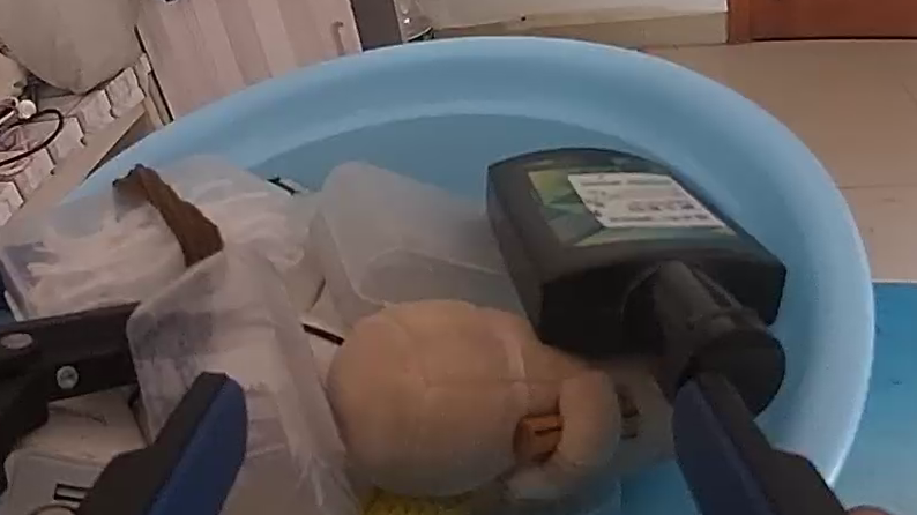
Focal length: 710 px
For a person facing the camera, which one is on their left, the plush toy or the dark bottle seen at column 618, row 246?
Answer: the dark bottle
From the camera's view, the space between the dark bottle seen at column 618, row 246 and the plush toy lies on which side of the dark bottle seen at column 618, row 246, right or left?
Answer: left
